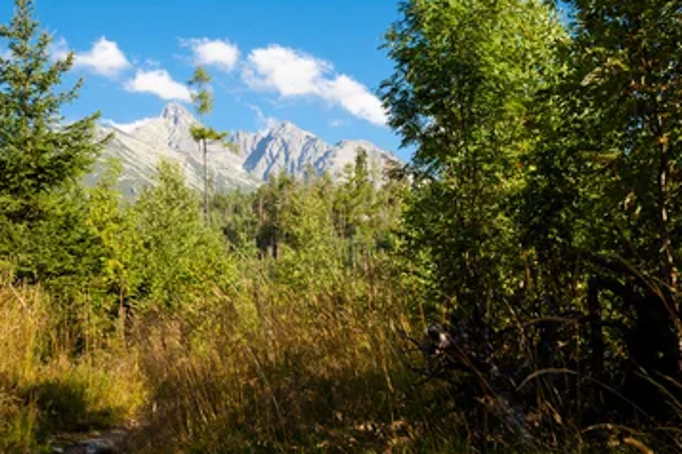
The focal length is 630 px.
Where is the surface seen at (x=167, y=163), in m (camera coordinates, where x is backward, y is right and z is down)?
(-41.47, -11.44, -4.27)

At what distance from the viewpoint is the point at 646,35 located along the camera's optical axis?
306cm

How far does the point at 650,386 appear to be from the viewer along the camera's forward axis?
2758 millimetres

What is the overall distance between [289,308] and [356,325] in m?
1.30

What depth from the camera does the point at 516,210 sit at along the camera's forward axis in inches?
214

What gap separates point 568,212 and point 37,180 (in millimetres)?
16257

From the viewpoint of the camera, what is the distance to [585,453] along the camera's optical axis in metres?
2.80

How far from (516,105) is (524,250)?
1.93 m

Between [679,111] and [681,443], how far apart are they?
1.53 metres

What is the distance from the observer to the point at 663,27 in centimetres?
311

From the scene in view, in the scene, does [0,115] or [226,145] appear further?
[226,145]

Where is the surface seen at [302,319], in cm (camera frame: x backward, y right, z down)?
(-599, -36, 86)

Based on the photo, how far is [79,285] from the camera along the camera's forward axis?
17.6 m

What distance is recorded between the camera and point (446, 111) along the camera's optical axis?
285 inches

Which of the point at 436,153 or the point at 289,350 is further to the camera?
the point at 436,153

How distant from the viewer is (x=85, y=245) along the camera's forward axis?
1831 centimetres

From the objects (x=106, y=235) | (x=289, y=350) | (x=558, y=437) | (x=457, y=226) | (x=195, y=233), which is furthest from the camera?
(x=195, y=233)

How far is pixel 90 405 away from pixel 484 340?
785 cm

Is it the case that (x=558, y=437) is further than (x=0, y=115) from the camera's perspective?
No

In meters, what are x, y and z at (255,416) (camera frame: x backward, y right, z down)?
(-5.06, -0.67, 1.49)

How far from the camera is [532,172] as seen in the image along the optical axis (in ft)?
16.9

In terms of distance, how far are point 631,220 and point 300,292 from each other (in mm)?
3787

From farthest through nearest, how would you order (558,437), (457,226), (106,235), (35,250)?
(106,235) > (35,250) > (457,226) > (558,437)
